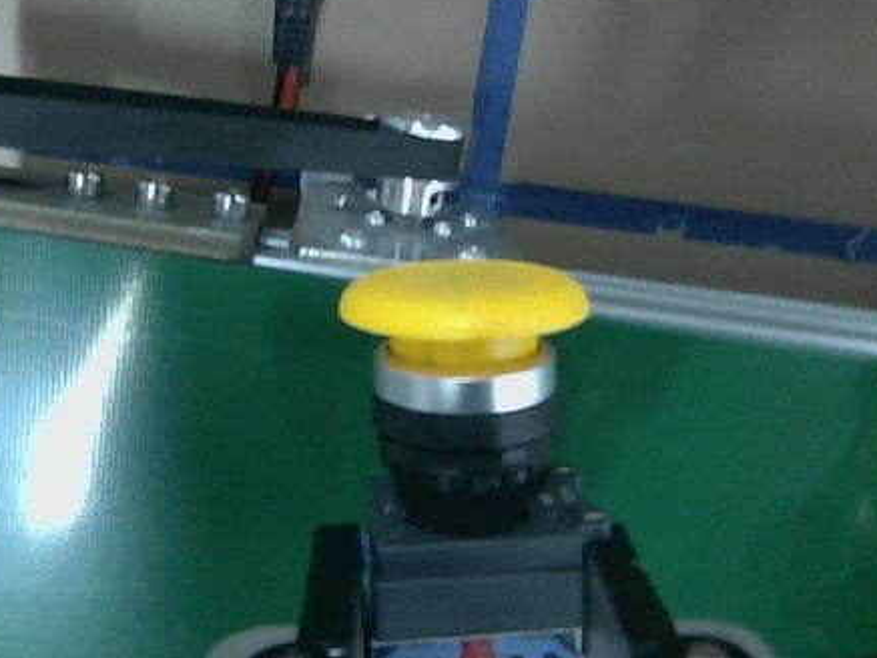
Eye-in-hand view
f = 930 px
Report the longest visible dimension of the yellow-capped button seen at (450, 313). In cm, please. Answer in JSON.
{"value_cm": 4.1}
